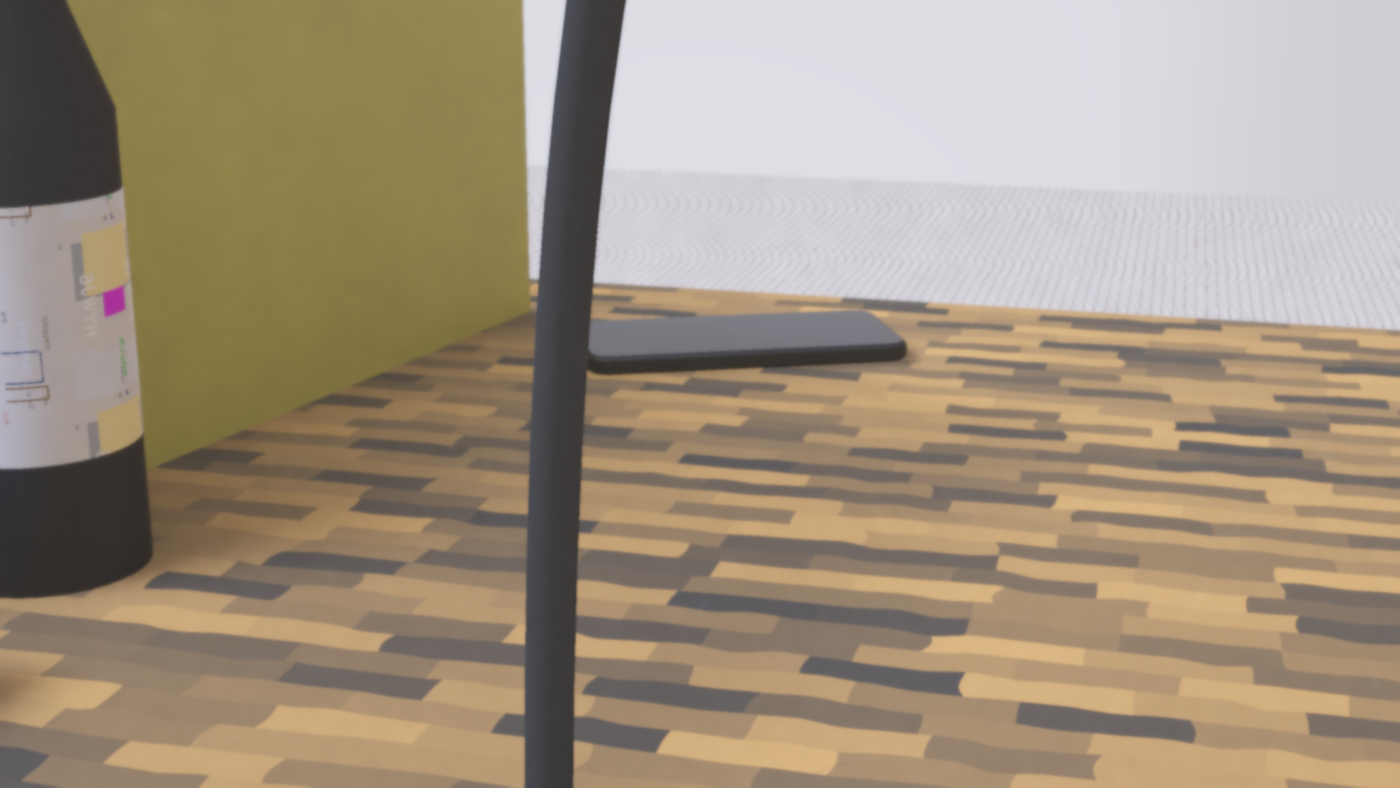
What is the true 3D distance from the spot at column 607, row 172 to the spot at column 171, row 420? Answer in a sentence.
I get 471.8 centimeters.
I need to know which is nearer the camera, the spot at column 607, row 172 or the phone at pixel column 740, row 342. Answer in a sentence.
Pretty sure it's the phone at pixel column 740, row 342.
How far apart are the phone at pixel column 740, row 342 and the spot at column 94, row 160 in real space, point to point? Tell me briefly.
About 33.8 centimeters, straight-line.
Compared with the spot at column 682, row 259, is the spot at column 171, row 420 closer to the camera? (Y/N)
Y
